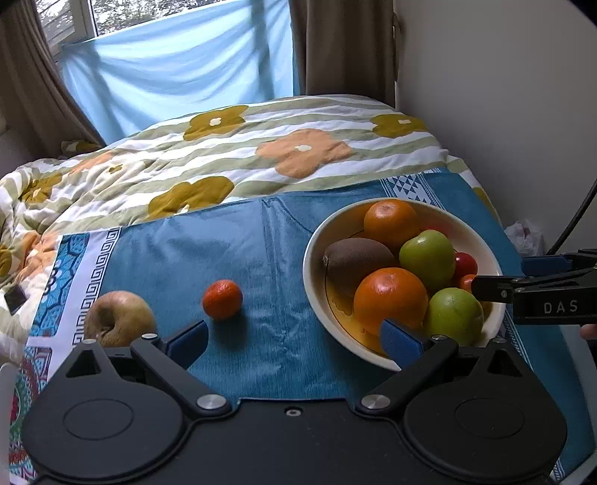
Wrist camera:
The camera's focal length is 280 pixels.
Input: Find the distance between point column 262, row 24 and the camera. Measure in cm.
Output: 106.2 cm
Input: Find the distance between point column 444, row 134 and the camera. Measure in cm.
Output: 96.6 cm
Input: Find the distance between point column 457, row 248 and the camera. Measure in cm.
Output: 27.8 cm
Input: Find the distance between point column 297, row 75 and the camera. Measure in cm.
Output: 125.3 cm
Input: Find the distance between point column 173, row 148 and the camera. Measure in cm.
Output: 95.0 cm
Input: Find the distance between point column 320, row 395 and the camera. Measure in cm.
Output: 20.3 cm
